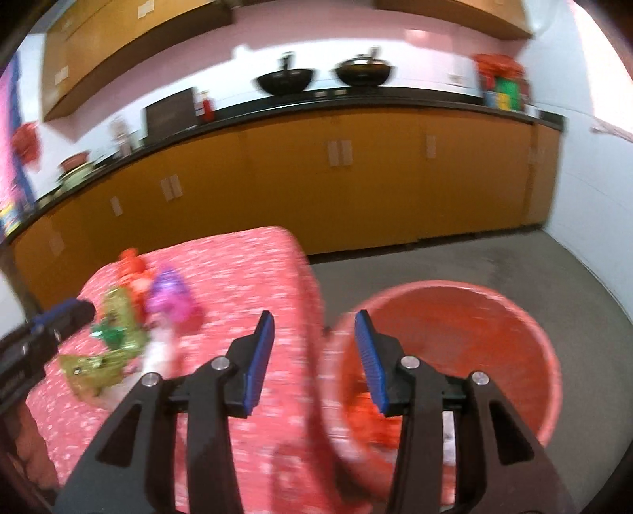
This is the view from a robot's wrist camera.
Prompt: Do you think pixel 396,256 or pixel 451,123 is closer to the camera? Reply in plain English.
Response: Pixel 451,123 is the nearer one.

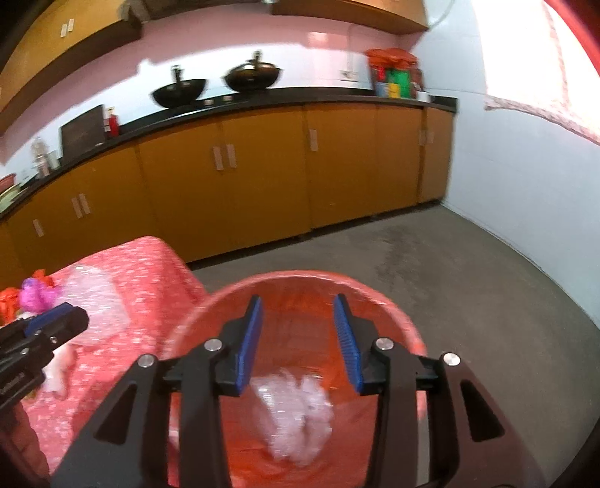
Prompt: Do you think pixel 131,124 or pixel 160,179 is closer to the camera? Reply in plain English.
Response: Pixel 160,179 is the nearer one.

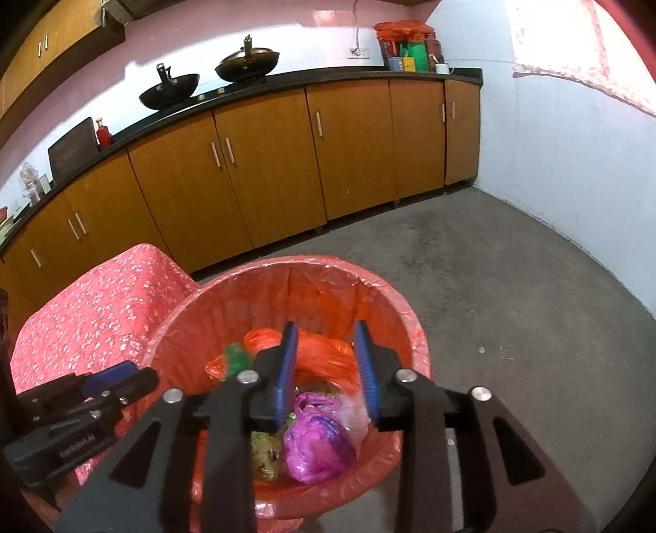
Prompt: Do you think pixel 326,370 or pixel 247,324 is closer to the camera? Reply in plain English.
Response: Pixel 326,370 is the nearer one.

